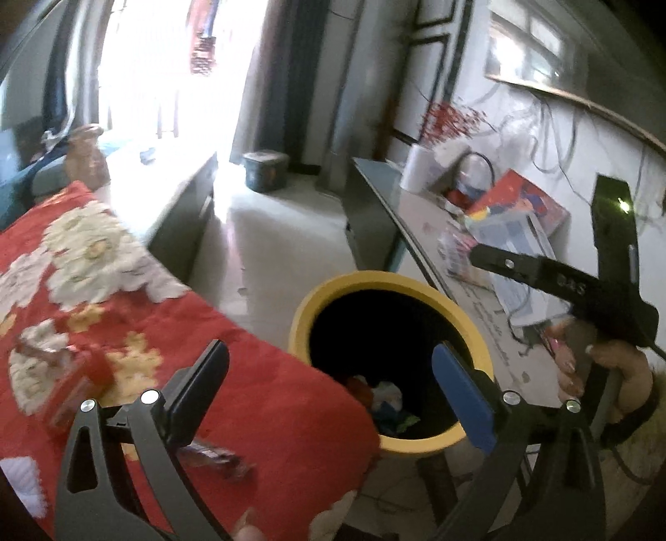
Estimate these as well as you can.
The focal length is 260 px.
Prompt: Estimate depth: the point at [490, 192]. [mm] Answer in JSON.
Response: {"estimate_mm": 743}

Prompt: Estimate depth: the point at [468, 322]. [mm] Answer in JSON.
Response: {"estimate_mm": 339}

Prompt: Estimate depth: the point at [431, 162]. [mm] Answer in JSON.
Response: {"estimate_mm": 885}

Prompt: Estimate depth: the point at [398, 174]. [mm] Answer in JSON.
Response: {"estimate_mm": 1120}

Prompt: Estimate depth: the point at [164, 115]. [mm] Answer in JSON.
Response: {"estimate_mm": 1582}

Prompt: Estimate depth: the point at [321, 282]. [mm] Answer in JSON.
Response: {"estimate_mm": 1115}

